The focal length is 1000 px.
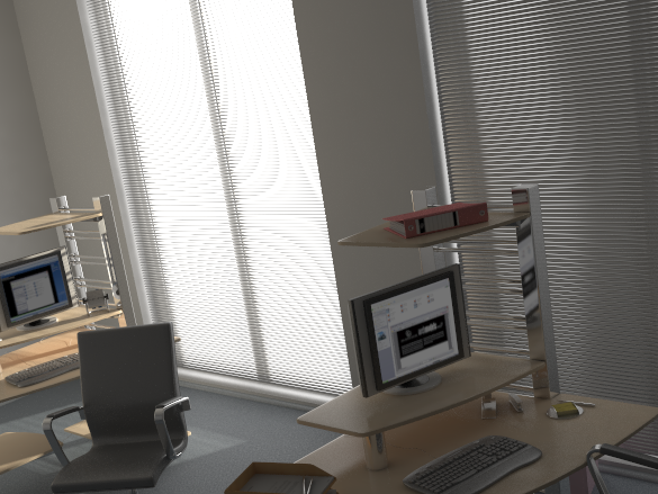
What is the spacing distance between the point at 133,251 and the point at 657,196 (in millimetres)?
3917

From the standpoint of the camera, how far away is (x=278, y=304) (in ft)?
20.5

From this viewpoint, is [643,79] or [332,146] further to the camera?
[332,146]

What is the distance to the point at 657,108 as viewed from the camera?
4336mm

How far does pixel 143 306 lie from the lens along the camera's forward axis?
23.7 feet

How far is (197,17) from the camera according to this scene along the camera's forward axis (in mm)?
6074

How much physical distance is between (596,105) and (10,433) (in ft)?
12.2

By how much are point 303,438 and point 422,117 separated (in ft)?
6.55

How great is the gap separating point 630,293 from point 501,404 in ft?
3.45

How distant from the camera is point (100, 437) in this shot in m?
4.78

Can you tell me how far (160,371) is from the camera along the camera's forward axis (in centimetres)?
467

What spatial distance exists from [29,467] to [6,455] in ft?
1.80

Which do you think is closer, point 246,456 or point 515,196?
point 515,196

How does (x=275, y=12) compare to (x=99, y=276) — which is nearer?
(x=275, y=12)

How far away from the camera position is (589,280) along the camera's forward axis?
4756mm

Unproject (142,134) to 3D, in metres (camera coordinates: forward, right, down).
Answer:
(6.95, -1.31, -0.79)

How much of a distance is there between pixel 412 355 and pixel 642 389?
59.3 inches

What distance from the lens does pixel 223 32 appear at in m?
6.14

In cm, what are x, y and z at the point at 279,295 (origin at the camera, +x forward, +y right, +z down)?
(623, -31, 30)

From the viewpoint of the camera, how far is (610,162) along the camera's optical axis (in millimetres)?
4537

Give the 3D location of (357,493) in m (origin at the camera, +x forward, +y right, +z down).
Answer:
(3.35, 0.10, 0.83)

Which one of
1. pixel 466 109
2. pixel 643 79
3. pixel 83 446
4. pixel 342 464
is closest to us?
pixel 342 464

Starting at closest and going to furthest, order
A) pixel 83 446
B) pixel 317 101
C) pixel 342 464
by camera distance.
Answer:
pixel 342 464 → pixel 317 101 → pixel 83 446
